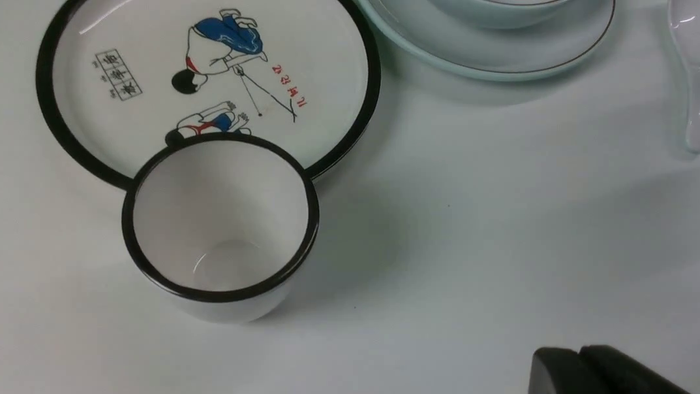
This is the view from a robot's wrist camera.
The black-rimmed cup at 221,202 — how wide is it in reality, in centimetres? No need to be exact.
I'd estimate 7 centimetres.
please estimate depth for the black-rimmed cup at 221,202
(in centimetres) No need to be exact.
It's about 28 centimetres away.
